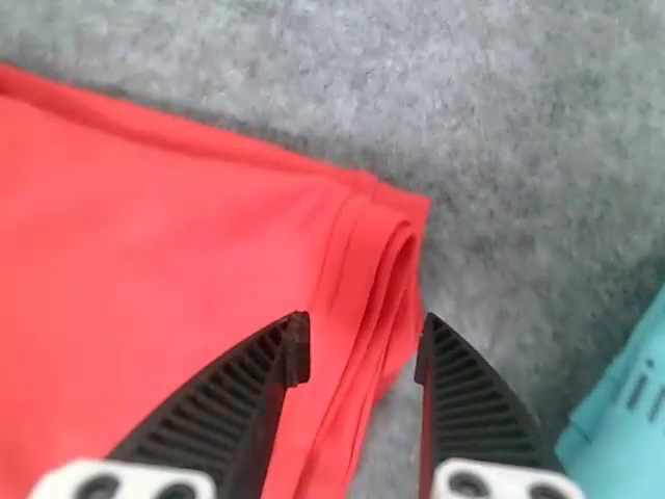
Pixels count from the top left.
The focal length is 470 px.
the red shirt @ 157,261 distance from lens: 158 millimetres
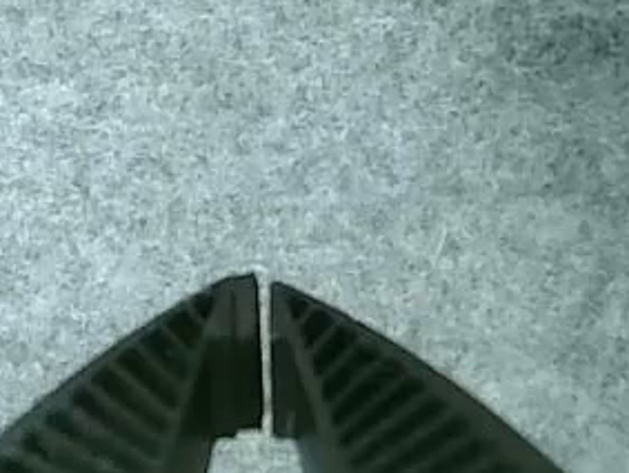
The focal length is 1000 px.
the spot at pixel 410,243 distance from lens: 194 millimetres
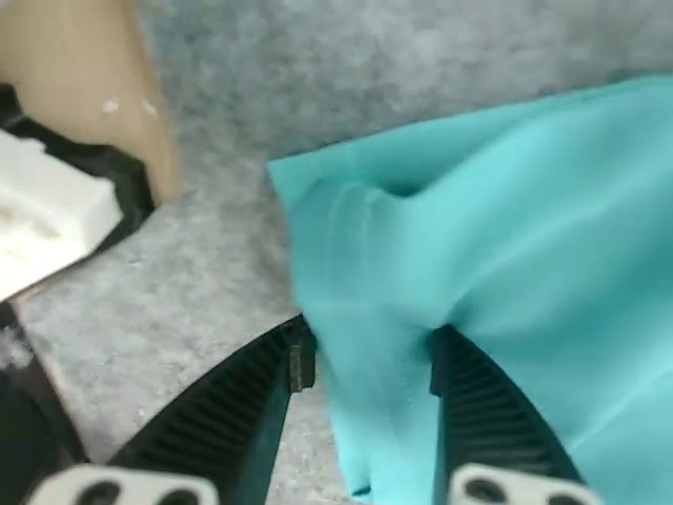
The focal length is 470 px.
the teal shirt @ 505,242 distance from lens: 99 millimetres
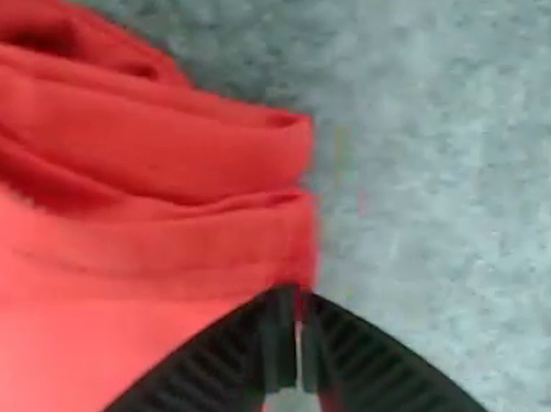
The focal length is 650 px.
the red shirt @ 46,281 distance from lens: 139 millimetres
